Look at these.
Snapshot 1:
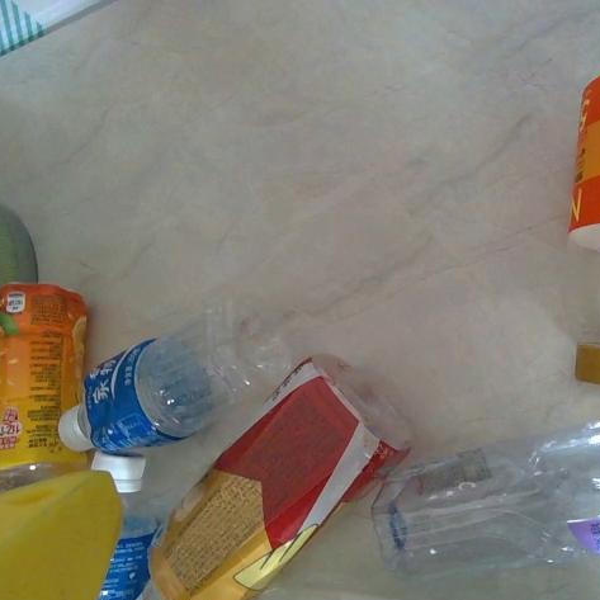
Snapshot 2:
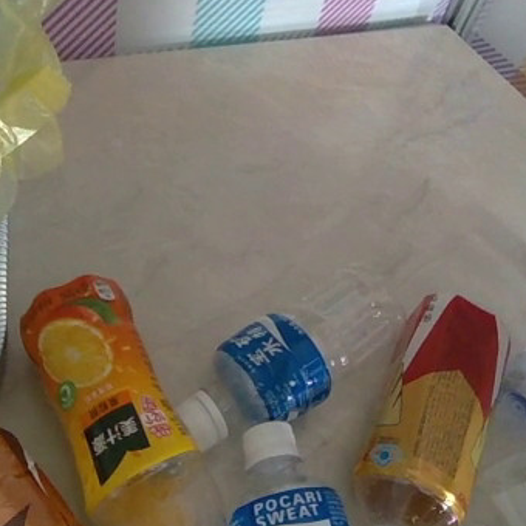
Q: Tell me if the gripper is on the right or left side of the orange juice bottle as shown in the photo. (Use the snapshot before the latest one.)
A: right
